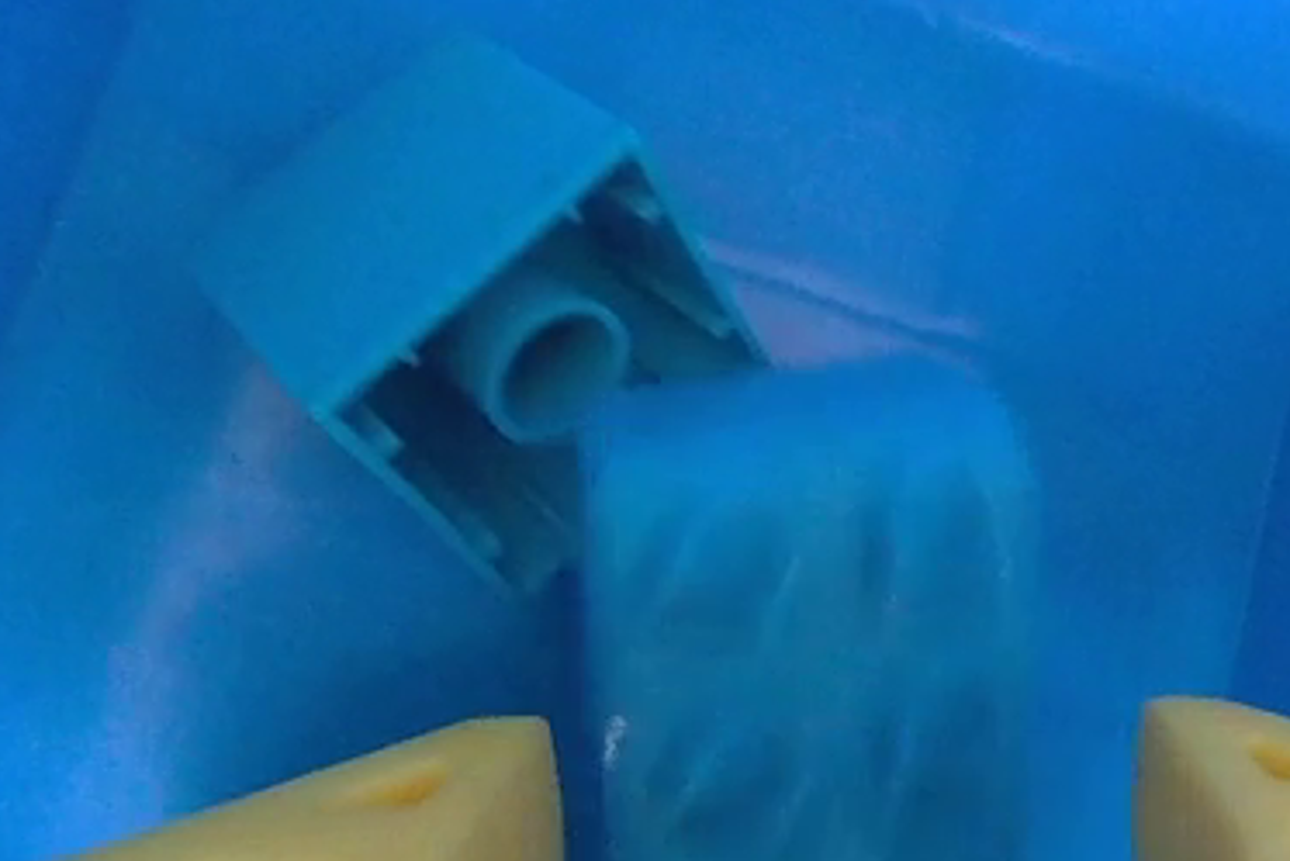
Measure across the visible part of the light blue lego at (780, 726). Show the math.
Physical span ≈ 2.9 cm
Edge pixels: (600, 726), (1021, 726)
Span in the image = 1021 - 600 = 421 px
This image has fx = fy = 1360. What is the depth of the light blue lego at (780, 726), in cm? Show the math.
Depth = focal length × physical span / span in the image = 1360 × 2.9 / 421 = 9.4 cm
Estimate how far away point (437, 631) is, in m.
0.125
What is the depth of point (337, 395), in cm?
9.9
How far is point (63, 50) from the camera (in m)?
0.113
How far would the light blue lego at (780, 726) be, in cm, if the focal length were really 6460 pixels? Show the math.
Depth = focal length × physical span / span in the image = 6460 × 2.9 / 421 = 44.5 cm
